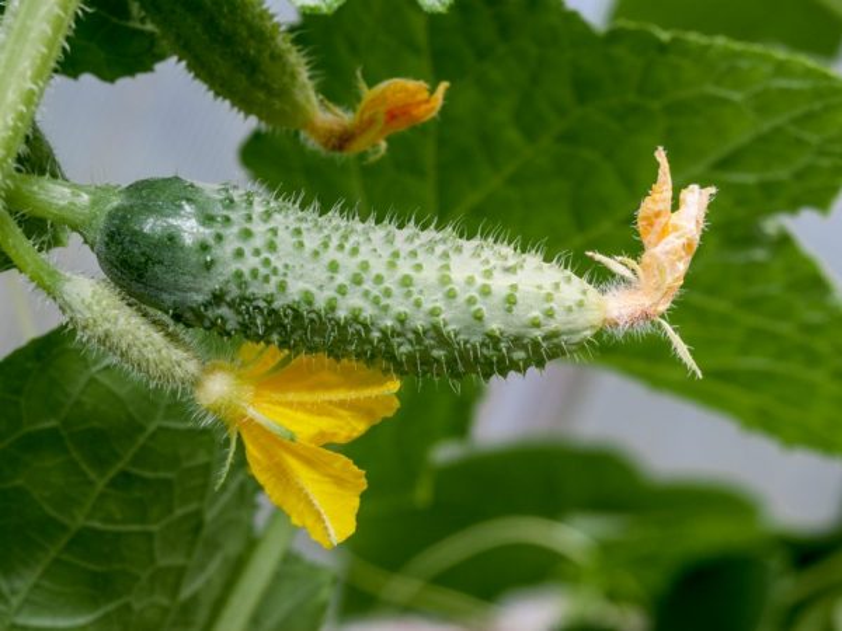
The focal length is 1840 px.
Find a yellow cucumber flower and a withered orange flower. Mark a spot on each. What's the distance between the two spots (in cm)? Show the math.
Yellow cucumber flower: pixel (301, 428), depth ≈ 28.8 cm
Withered orange flower: pixel (658, 257), depth ≈ 27.6 cm
Gap across the image ≈ 6.0 cm
Depth gap = 28.8 - 27.6 = 1.2 cm
Distance = sqrt(gap across the image^2 + depth gap^2) = sqrt(6.0^2 + 1.2^2) = 6.1 cm
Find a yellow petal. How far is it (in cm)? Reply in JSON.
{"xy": [319, 396], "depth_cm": 28.8}
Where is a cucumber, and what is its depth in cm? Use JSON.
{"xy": [338, 283], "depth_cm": 27.6}
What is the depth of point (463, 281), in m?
0.273
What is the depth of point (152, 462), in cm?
34.6
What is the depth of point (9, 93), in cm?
26.6
